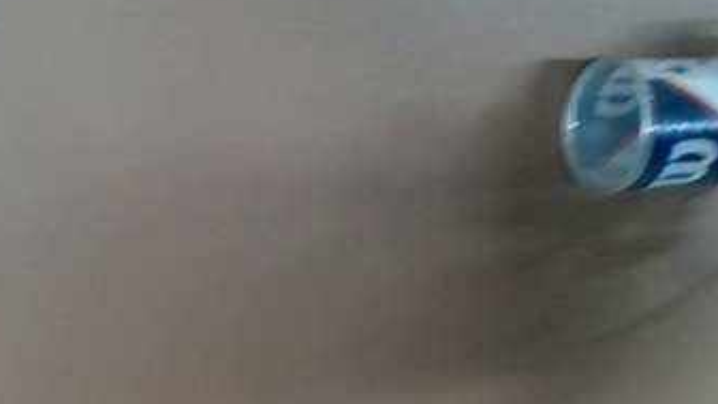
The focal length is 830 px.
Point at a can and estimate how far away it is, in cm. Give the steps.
Pixel: (650, 125)
Edges: (699, 57), (705, 181)
Apparent size = √((705 - 699)² + (181 - 57)²) = 124 px
Real size ≈ 6.5 cm
Depth = focal length · real size / apparent size = 830 · 6.5 / 124 = 43.5 cm
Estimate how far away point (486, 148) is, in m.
0.50
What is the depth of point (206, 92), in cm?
44.5
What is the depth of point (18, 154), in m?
0.43
